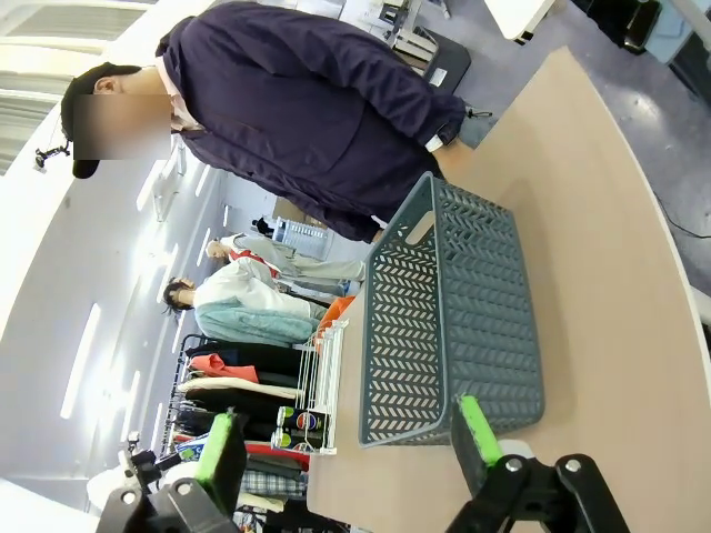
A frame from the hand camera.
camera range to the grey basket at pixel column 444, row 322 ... 0.374 m
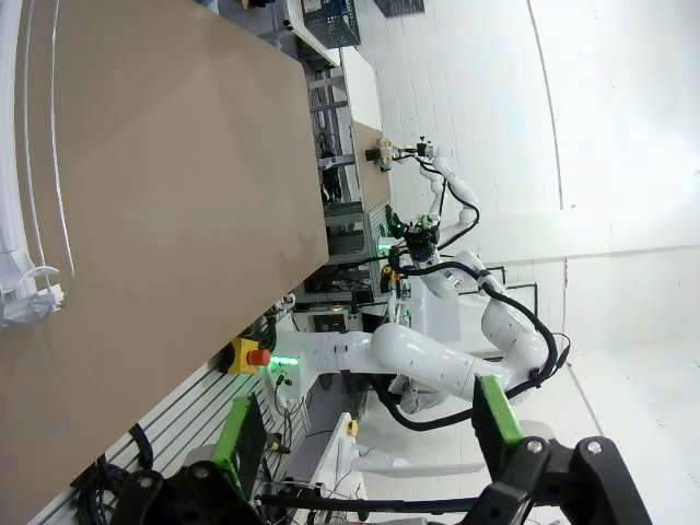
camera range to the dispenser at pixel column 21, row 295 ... 0.267 m
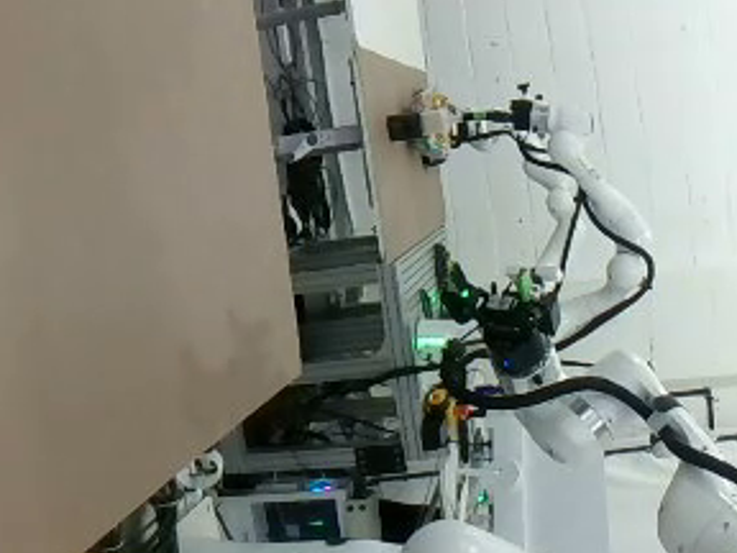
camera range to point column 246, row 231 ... 1.034 m
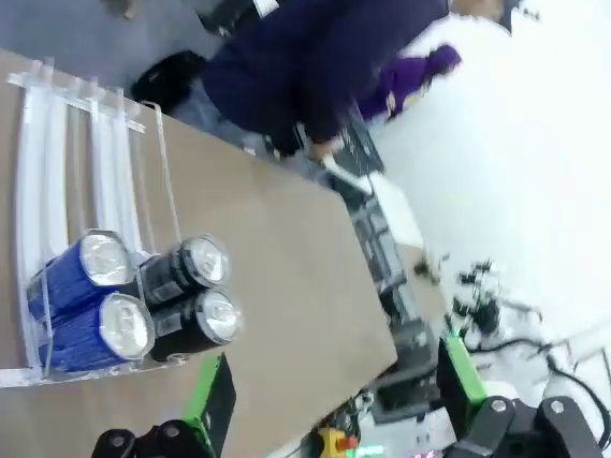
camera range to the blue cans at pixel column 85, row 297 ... 0.275 m
